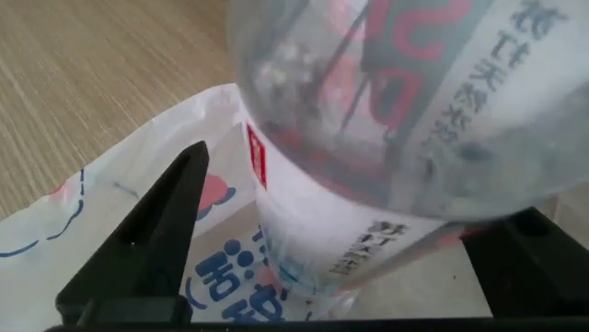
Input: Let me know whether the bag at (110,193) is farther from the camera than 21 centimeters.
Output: no
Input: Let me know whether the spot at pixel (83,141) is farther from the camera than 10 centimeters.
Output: yes
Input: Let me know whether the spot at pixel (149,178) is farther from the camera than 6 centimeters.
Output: yes
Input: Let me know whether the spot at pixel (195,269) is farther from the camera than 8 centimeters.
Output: yes
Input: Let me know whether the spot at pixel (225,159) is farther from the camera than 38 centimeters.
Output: no
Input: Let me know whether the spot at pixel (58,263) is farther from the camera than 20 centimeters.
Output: no
